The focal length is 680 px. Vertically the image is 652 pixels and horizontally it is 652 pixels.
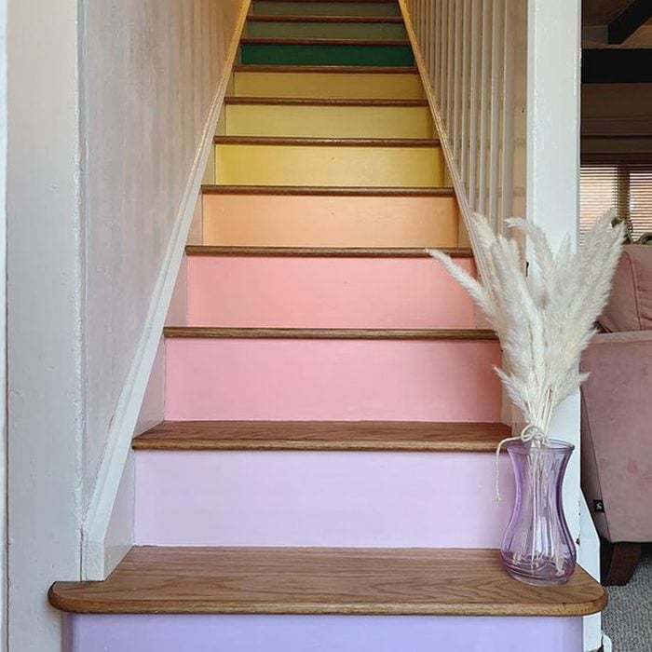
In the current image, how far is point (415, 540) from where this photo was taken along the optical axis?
1271mm

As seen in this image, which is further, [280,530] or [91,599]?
[280,530]

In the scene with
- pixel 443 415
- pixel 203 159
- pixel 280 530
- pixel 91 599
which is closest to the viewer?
pixel 91 599

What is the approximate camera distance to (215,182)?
91.4 inches

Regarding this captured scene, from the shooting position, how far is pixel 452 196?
6.88 ft

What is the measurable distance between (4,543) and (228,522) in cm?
39

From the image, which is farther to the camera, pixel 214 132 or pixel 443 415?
pixel 214 132

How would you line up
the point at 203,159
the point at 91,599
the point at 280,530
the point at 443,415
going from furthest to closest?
the point at 203,159 → the point at 443,415 → the point at 280,530 → the point at 91,599

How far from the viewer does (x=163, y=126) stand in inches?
62.6

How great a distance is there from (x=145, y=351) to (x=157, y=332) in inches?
2.9

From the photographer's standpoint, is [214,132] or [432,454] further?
[214,132]

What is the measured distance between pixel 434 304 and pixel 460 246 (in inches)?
10.9

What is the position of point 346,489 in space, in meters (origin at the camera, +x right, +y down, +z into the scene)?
(0.04, 0.31, 1.28)

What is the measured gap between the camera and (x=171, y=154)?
1.69 meters

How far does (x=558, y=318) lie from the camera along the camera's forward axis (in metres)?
1.08

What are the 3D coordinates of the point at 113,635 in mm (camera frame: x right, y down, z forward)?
(-330, 480, 1050)

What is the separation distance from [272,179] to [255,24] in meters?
1.19

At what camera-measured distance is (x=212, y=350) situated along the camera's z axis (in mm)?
1521

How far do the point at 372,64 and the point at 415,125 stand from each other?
58 cm

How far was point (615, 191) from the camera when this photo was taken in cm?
565

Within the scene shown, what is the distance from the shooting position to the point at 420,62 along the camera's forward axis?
272cm

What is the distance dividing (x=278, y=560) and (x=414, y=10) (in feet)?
8.17

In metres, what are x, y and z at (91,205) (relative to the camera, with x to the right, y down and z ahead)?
(-0.39, -0.20, 1.12)
